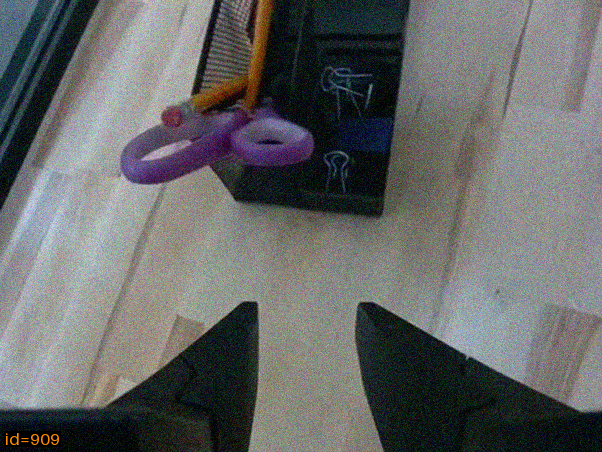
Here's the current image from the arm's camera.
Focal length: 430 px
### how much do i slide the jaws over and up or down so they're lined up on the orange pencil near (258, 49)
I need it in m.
0.017m to the left / 0.075m up

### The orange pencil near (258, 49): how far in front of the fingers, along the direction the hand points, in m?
0.180m

